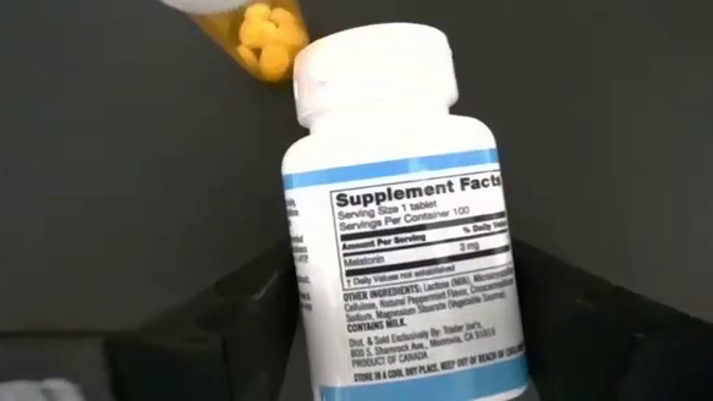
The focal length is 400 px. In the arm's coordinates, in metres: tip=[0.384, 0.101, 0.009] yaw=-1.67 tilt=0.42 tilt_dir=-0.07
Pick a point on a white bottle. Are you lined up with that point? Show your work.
White bottle: at (393, 230)
Going straight down, the gripper lands at: (396, 249)
Gap right in the picture ≈ -0.004 m
Gap up in the picture ≈ 0.008 m
Picture right, in the arm's axes = (cos(yaw), sin(yaw)) = (cos(-1.67), sin(-1.67)) = (-0.099, -0.995)
Picture up, in the arm's axes = (-sin(yaw), cos(yaw)) = (0.995, -0.099)
Move = gap right × picture right + gap up × picture up = -0.004 × (-0.099, -0.995) + 0.008 × (0.995, -0.099) = (0.008, 0.003) m
Goal = tip + move = (0.384, 0.101) + (0.008, 0.003) = (0.392, 0.104) m
Distance to move = √(0.008² + 0.003²) = 0.009 m
Lined up (within 0.02 m)? 0.009 < 0.02, so yes
